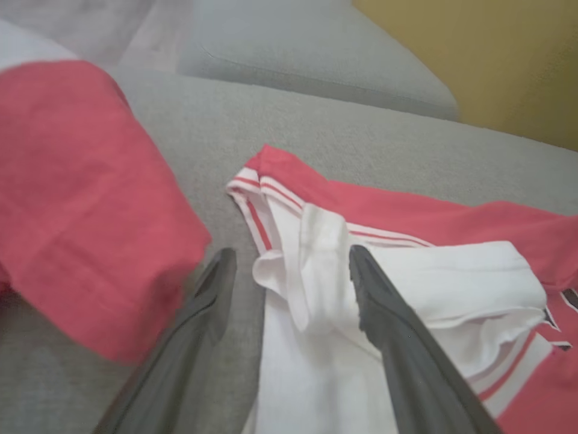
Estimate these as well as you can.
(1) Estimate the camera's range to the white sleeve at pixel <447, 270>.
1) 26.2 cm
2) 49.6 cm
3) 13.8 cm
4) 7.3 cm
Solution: 3
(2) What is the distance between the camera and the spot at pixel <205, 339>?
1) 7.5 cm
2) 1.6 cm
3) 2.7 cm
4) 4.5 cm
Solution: 1
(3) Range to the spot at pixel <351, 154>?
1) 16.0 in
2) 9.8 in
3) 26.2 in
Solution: 2
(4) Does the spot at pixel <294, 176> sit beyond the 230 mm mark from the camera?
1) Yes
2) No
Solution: 2
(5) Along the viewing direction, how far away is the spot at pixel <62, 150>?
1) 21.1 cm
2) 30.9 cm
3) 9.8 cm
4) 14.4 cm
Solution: 3
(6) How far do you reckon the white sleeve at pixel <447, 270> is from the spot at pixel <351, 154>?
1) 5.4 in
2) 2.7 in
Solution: 1
